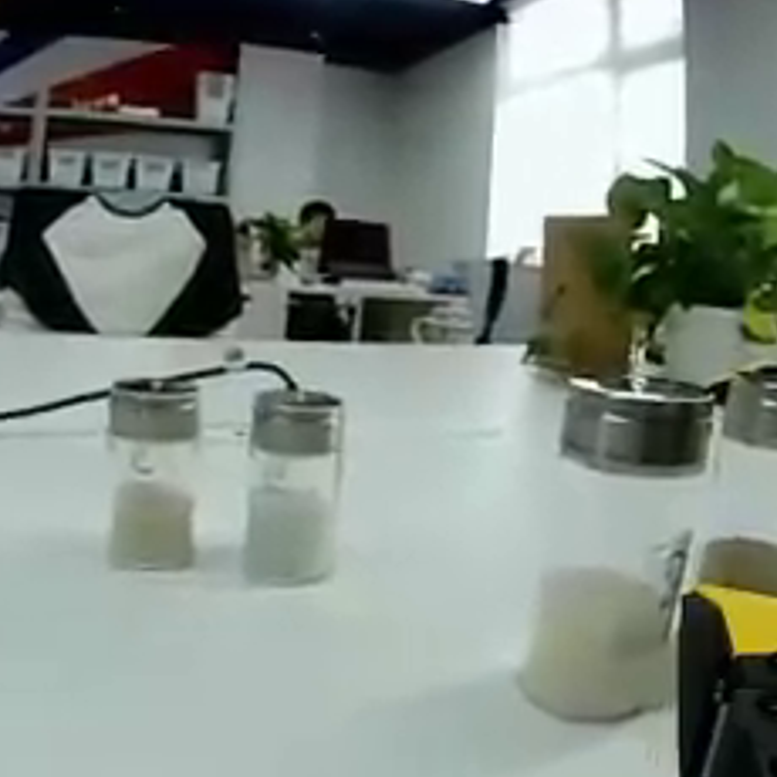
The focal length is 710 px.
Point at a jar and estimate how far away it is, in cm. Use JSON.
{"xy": [295, 444], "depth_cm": 32.1}
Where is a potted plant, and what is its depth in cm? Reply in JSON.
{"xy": [717, 251], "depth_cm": 82.7}
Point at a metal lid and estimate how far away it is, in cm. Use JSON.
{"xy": [650, 427], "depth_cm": 20.7}
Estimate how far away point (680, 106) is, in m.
2.864
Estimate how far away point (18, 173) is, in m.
4.767
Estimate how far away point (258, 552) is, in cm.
32.7
